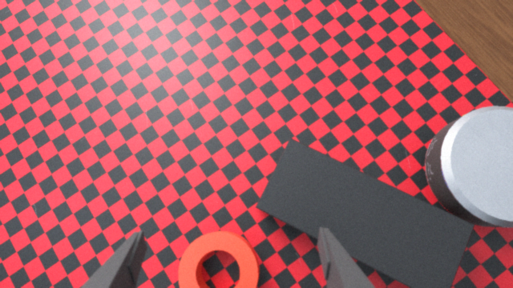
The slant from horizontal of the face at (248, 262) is 0°.
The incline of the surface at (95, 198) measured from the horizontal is 0°.
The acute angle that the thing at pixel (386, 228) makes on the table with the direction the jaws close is 28°.
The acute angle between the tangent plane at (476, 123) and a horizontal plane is 0°.
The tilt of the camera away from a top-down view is 13°.
